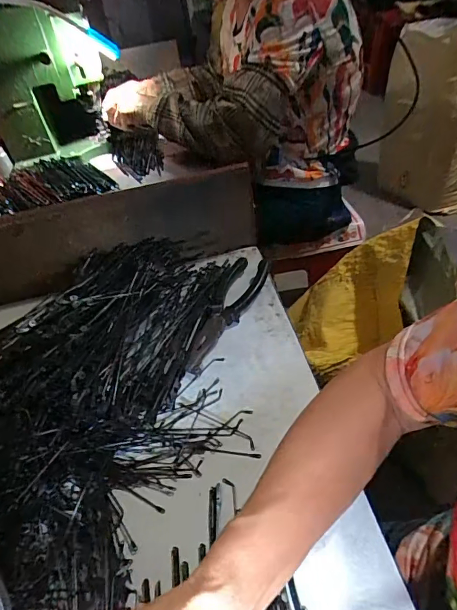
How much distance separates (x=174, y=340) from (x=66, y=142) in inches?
27.25

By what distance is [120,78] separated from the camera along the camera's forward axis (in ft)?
3.70

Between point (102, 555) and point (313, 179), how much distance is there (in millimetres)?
817

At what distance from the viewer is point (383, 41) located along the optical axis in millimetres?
2267

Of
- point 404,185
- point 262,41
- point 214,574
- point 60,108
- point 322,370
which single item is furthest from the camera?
point 404,185

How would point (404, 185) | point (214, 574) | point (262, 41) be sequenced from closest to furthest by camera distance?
1. point (214, 574)
2. point (262, 41)
3. point (404, 185)

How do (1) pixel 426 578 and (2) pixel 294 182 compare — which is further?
(2) pixel 294 182

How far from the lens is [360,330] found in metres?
0.77

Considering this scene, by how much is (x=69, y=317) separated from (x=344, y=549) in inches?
12.75

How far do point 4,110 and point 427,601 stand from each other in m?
1.03

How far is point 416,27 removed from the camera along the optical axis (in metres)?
1.48

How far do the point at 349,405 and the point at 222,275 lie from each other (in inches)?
11.04

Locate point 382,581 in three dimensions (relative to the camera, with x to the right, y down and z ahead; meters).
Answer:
(0.105, 0.188, 0.290)

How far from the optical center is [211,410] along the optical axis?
0.41 metres

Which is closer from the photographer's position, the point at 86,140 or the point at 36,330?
the point at 36,330

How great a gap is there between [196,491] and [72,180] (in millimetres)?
643

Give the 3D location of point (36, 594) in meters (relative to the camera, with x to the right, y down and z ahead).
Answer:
(-0.138, 0.207, 0.305)

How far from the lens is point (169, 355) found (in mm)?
463

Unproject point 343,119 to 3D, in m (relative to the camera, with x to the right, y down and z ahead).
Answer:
(0.238, -0.384, 0.883)

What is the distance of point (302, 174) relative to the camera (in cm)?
92.3

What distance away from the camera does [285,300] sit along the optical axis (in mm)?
1623

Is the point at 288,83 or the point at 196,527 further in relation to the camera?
the point at 288,83

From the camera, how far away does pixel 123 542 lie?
332 mm
